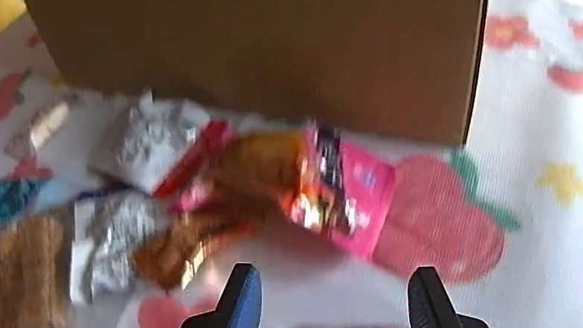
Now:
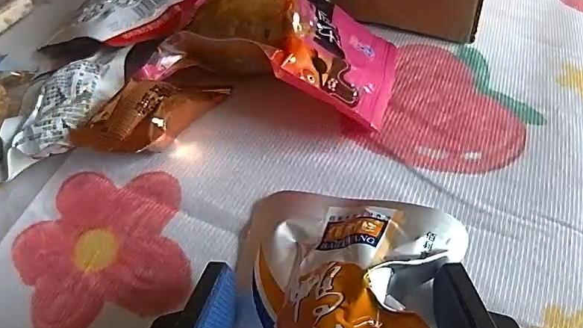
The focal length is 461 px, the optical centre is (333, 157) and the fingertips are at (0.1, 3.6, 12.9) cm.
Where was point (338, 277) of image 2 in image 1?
out of view
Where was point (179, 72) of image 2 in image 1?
[212, 206]
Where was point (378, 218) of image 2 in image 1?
out of view
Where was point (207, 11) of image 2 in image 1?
[231, 155]
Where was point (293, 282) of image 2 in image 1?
out of view
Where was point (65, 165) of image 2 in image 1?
[135, 292]
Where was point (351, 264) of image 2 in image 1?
out of view
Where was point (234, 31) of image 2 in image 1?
[254, 174]
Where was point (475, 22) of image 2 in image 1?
[467, 127]
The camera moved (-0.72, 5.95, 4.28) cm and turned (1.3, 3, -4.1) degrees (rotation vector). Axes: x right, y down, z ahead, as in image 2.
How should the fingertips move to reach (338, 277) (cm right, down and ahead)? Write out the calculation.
Match in image 1: out of view, so can't triangulate
Depth ~ 10.9 cm
Right of the camera = (x - centre x) * depth / focal length = (338 - 333) * 10.9 / 461 = 0.1 cm
Down from the camera = (y - centre y) * depth / focal length = (277 - 157) * 10.9 / 461 = 2.8 cm
From the fingertips = (right, down, depth) - fingertips = (0.1, 2.8, 10.9) - (0.1, 3.6, 12.9) = (0.0, -0.8, -2.0) cm
Between the fingers? maybe
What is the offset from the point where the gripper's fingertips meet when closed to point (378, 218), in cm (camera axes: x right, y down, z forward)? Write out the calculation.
Match in image 1: out of view, so can't triangulate
Depth ~ 12.2 cm
Right of the camera = (x - centre x) * depth / focal length = (378 - 333) * 12.2 / 461 = 1.2 cm
Down from the camera = (y - centre y) * depth / focal length = (218 - 157) * 12.2 / 461 = 1.6 cm
From the fingertips = (right, down, depth) - fingertips = (1.2, 1.6, 12.2) - (0.1, 3.6, 12.9) = (1.1, -2.0, -0.7) cm
Between the fingers? no
